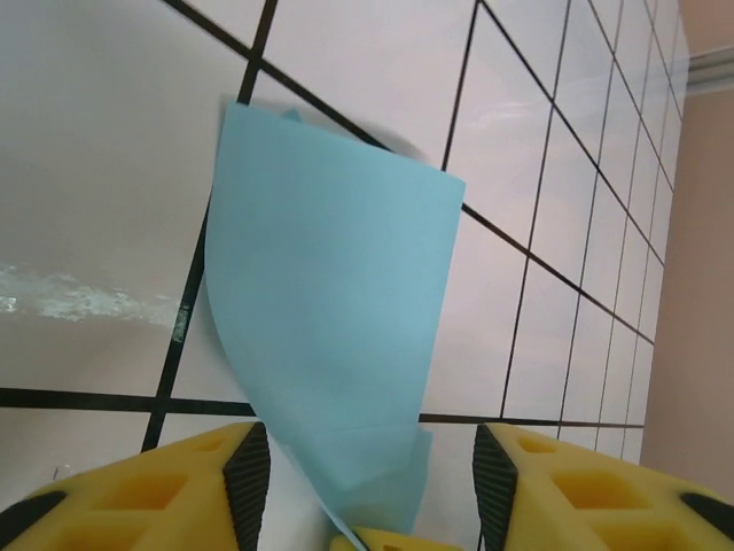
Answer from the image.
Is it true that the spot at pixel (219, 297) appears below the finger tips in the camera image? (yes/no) No.
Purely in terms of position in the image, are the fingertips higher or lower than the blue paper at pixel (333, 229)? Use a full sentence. The fingertips are lower in the image.
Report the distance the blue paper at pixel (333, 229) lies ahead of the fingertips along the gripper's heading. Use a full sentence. To be level with the blue paper at pixel (333, 229), the gripper must still advance 77 mm.
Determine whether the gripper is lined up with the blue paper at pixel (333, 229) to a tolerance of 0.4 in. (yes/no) No
